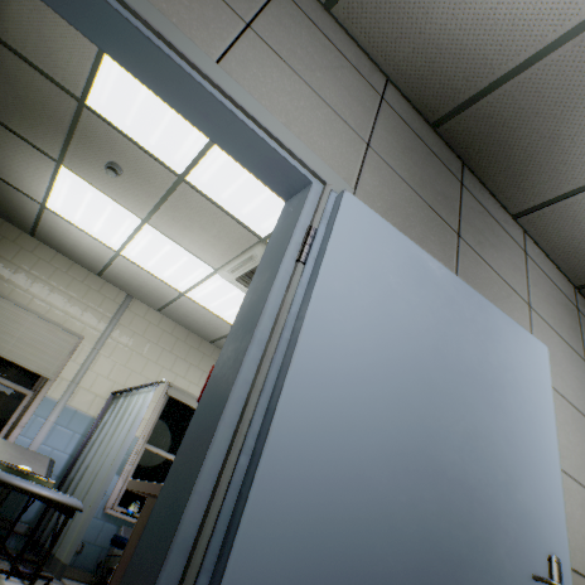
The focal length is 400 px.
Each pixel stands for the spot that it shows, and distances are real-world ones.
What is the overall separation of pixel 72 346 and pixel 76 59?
12.3 ft

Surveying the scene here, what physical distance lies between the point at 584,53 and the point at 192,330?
5806 millimetres

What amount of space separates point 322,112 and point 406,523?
67.6 inches

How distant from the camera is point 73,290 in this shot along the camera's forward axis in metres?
5.69

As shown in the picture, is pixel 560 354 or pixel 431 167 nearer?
pixel 431 167

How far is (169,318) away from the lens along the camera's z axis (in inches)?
252

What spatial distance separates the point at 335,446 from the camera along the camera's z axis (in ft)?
4.07

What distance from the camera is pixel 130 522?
5404 mm

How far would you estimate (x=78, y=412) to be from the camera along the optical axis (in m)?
5.36

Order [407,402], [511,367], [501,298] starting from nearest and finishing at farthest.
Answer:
[407,402] → [511,367] → [501,298]

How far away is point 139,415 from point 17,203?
10.2ft

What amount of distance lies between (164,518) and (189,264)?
13.3 feet

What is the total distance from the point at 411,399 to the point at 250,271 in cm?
325

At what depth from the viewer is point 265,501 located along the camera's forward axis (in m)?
1.07

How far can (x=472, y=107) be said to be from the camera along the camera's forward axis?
245cm

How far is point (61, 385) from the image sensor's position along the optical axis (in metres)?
5.31

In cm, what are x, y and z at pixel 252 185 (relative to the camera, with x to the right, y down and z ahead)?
(-36, -96, 354)

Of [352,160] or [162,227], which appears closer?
[352,160]

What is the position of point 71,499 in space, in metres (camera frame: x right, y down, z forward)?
(-1.68, 1.56, 3.17)

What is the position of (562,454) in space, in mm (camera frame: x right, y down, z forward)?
(1558, 925, 2404)

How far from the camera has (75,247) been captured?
542 cm

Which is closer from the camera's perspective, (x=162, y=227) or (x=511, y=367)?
(x=511, y=367)

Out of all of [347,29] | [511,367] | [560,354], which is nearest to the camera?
[511,367]
